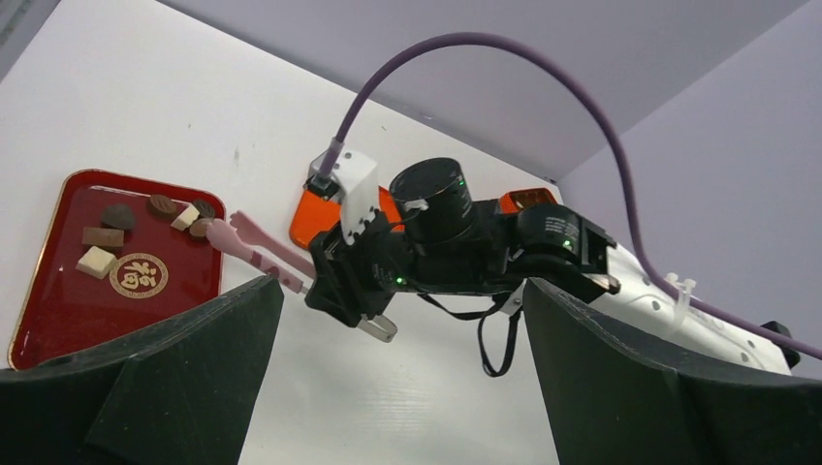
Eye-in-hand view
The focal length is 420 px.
Would the hand remain short of the gold emblem at (138, 276) following a 100mm forward move along its axis? (Y/N) Y
What is the projected distance from the fingertips to the glossy red tray at (83, 309) along the approach direction? roughly 124mm
How far must the arm move sideways so the gripper is aligned with the gold emblem at (138, 276)? left 308mm
gripper has to go right for the glossy red tray at (83, 309)? (Y/N) N
